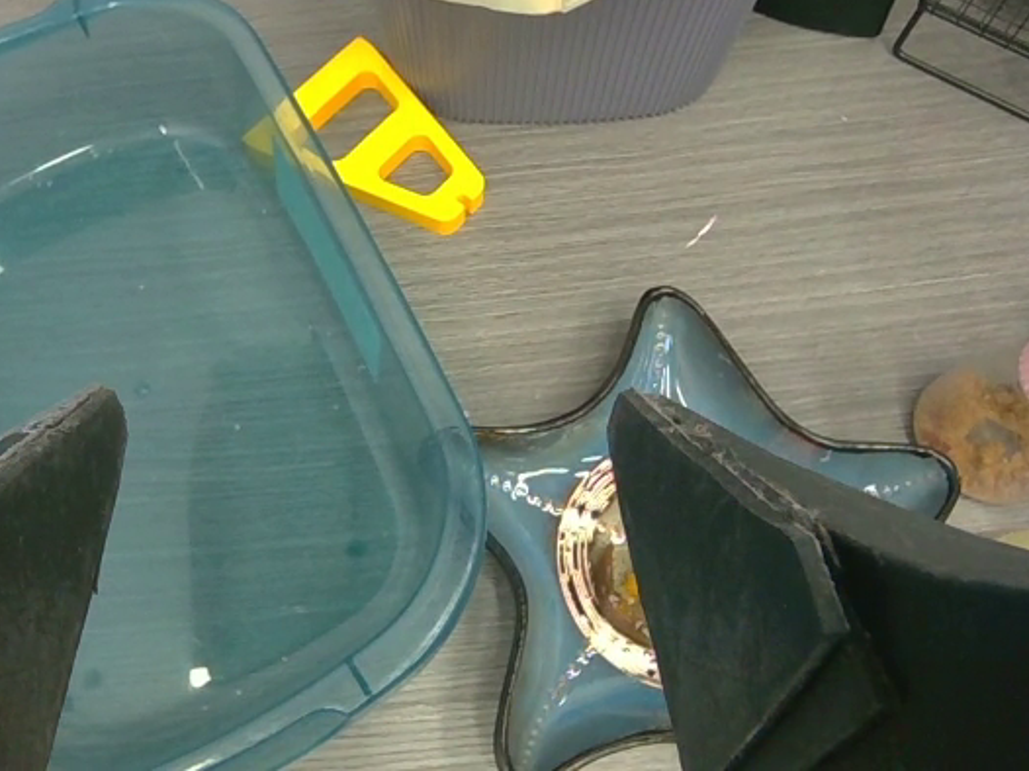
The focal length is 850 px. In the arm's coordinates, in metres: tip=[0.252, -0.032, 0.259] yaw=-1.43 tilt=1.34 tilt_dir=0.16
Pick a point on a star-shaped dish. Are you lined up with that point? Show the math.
Star-shaped dish: pixel (581, 703)
Going straight down, the gripper lands at: (419, 572)
Gap right in the image ≈ 0.062 m
Gap up in the image ≈ -0.042 m
Image right, in the arm's axes = (cos(yaw), sin(yaw)) = (cos(-1.43), sin(-1.43)) = (0.140, -0.990)
Image up, in the arm's axes = (-sin(yaw), cos(yaw)) = (0.990, 0.140)
Move = gap right · image right + gap up · image up = 0.062 · (0.140, -0.990) + (-0.042) · (0.990, 0.140) = (-0.033, -0.067) m
New position = tip + move = (0.252, -0.032) + (-0.033, -0.067) = (0.219, -0.099) m
Length of the move = √((-0.033)² + (-0.067)²) = 0.075 m
Lined up (within 0.02 m)? 0.075 ≥ 0.02, so no
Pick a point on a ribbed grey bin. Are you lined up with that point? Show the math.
Ribbed grey bin: pixel (605, 61)
Going straight down, the gripper lands at: (419, 572)
Gap right in the image ≈ 0.098 m
Gap up in the image ≈ 0.252 m
Image right, in the arm's axes = (cos(yaw), sin(yaw)) = (cos(-1.43), sin(-1.43)) = (0.140, -0.990)
Image up, in the arm's axes = (-sin(yaw), cos(yaw)) = (0.990, 0.140)
Move = gap right · image right + gap up · image up = 0.098 · (0.140, -0.990) + 0.252 · (0.990, 0.140) = (0.263, -0.062) m
New position = tip + move = (0.252, -0.032) + (0.263, -0.062) = (0.515, -0.094) m
Length of the move = √(0.263² + (-0.062)²) = 0.270 m
Lined up (within 0.02 m)? 0.270 ≥ 0.02, so no
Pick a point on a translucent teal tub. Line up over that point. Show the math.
Translucent teal tub: pixel (57, 222)
Going straight down, the gripper lands at: (419, 572)
Gap right in the image ≈ -0.203 m
Gap up in the image ≈ 0.205 m
Image right, in the arm's axes = (cos(yaw), sin(yaw)) = (cos(-1.43), sin(-1.43)) = (0.140, -0.990)
Image up, in the arm's axes = (-sin(yaw), cos(yaw)) = (0.990, 0.140)
Move = gap right · image right + gap up · image up = -0.203 · (0.140, -0.990) + 0.205 · (0.990, 0.140) = (0.175, 0.230) m
New position = tip + move = (0.252, -0.032) + (0.175, 0.230) = (0.427, 0.198) m
Length of the move = √(0.175² + 0.230²) = 0.289 m
Lined up to begin with (within 0.02 m)? 0.289 ≥ 0.02, so no
